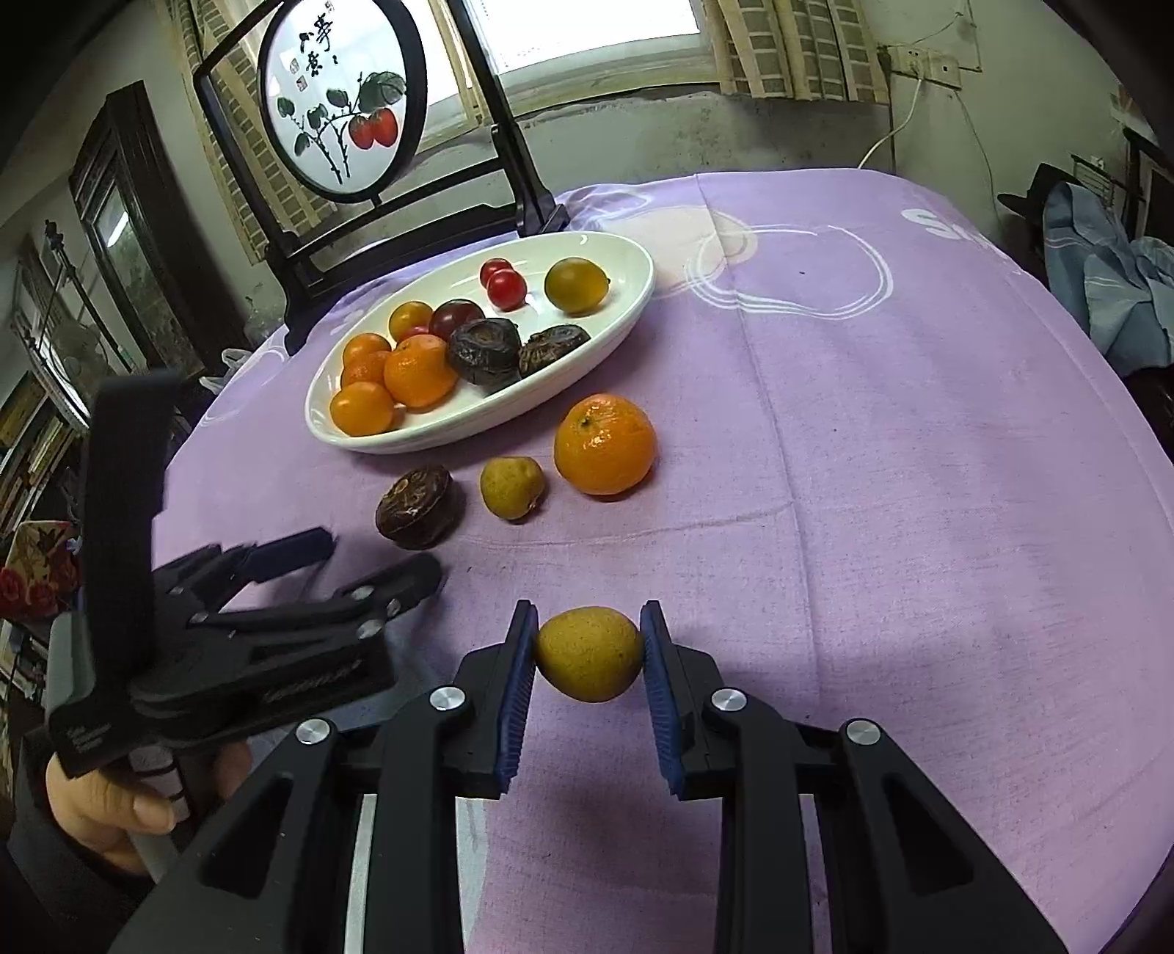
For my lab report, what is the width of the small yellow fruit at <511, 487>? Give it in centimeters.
2.8

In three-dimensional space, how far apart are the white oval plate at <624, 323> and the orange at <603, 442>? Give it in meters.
0.077

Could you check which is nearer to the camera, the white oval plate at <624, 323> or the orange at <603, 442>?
orange

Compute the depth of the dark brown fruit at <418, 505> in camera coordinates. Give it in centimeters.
18.6

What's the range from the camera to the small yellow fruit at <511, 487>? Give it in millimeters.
183

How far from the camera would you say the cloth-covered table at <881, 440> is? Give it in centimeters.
16.4

